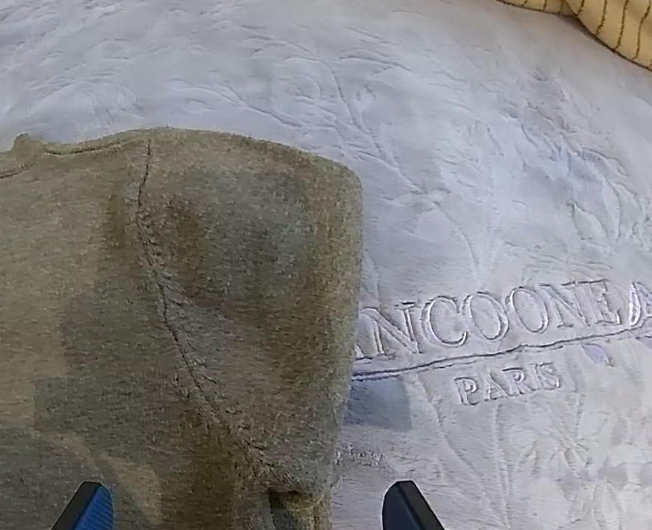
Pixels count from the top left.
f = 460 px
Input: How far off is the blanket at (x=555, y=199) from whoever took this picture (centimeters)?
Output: ~25.4 centimeters.
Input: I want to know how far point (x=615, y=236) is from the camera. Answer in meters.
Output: ~0.249 meters.
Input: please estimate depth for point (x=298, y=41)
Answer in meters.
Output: ~0.282 meters.
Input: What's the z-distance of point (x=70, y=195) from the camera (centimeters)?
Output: ~22.5 centimeters.
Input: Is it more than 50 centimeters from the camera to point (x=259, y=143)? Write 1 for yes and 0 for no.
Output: 0
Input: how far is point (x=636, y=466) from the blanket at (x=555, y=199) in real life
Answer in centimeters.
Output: ~15.8 centimeters.
